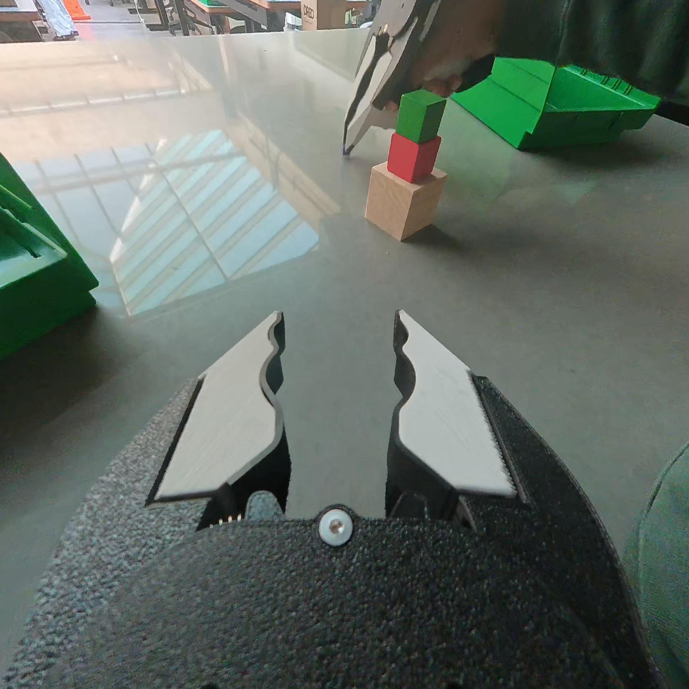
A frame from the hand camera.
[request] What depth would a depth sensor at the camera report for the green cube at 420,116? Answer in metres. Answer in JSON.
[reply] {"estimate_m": 0.218}
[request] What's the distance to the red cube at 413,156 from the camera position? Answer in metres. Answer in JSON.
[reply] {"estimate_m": 0.238}
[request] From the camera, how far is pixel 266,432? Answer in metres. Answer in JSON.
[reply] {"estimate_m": 0.074}
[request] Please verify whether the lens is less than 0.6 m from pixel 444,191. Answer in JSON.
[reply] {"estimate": true}
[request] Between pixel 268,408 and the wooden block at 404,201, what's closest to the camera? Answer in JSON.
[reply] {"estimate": "pixel 268,408"}
